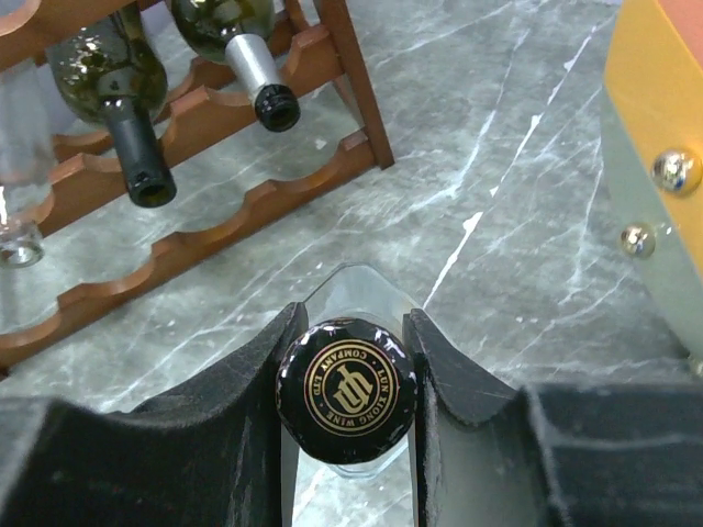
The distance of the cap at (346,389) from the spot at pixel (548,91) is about 17 inches.
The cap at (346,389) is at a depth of 4 inches.
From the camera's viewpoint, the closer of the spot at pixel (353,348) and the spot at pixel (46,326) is the spot at pixel (353,348).
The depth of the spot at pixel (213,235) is 17 inches.
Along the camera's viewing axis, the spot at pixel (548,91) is 17 inches out.
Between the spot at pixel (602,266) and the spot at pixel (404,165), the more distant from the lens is the spot at pixel (404,165).
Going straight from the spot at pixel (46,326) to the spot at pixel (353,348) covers 17 inches.
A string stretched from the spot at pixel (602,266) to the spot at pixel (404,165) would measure 8 inches.
